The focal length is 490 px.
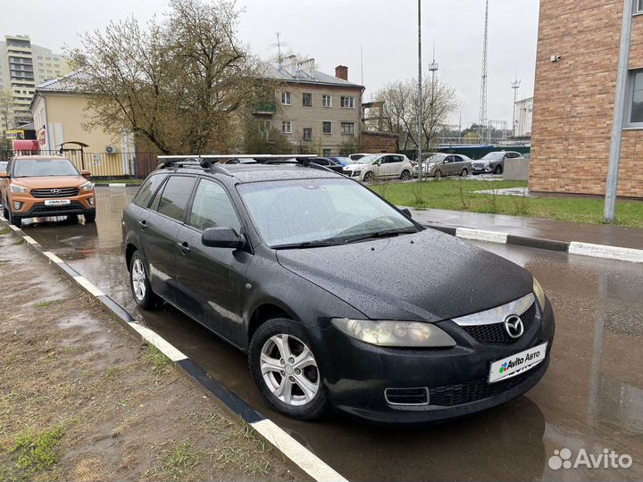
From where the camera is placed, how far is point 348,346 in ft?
8.75

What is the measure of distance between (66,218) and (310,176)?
1185 cm

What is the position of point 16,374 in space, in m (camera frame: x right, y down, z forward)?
(-2.44, 1.07, 3.93)

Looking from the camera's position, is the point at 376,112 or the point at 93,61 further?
the point at 376,112

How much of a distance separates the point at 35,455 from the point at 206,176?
8.27 ft

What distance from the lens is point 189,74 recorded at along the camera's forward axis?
85.4ft

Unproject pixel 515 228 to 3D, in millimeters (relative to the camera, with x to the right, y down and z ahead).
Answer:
(3962, -246, 10023)

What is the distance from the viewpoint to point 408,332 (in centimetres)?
263

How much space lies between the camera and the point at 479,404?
2705 mm

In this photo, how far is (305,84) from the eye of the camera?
51781mm

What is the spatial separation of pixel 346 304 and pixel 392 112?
56926mm

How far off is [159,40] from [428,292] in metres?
26.8

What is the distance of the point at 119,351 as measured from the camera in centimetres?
433

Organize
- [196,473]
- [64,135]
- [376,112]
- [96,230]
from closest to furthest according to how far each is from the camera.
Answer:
[196,473] < [96,230] < [64,135] < [376,112]

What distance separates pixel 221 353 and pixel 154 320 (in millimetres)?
1225

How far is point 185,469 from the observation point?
8.63 feet

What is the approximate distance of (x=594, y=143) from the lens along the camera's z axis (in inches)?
571

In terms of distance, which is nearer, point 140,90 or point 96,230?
point 96,230

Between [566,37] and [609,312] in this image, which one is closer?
[609,312]

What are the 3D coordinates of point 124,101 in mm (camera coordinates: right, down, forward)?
(-10437, -7408, 26047)

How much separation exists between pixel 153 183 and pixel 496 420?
4291mm

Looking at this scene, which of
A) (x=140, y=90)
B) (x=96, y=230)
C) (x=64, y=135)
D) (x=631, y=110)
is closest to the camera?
(x=96, y=230)

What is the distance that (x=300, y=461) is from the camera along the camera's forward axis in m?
2.57
